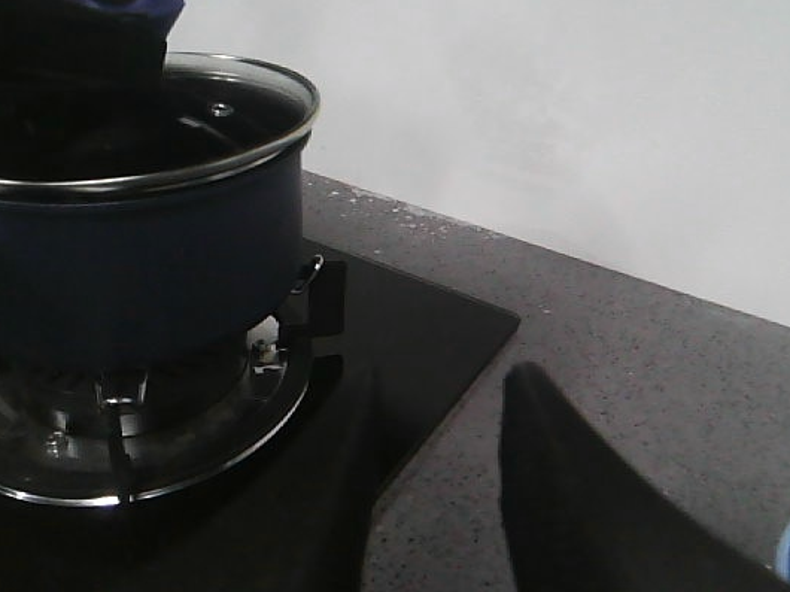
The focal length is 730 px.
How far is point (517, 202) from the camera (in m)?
0.561
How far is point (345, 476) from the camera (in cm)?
8.0
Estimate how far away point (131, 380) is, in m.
0.310
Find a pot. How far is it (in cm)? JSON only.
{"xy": [136, 231], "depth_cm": 27.2}
